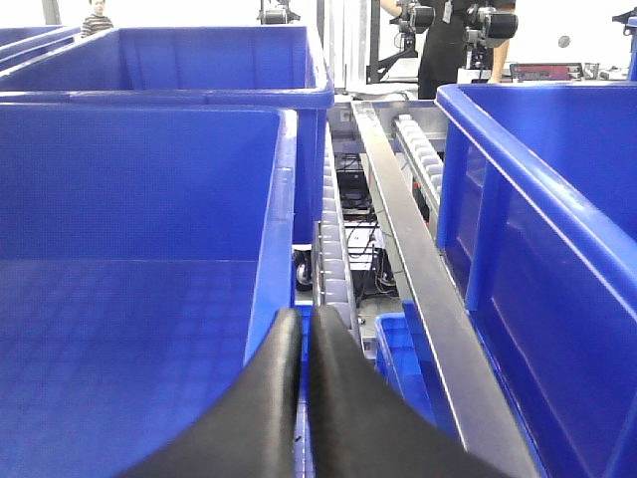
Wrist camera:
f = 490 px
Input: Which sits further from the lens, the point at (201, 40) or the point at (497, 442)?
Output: point at (201, 40)
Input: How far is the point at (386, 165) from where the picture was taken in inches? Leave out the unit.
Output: 26.1
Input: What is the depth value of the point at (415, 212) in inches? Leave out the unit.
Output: 21.2
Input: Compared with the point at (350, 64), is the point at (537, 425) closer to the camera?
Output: yes
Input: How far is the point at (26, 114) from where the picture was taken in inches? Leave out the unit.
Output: 16.6
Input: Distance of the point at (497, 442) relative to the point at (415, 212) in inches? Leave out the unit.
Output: 11.6
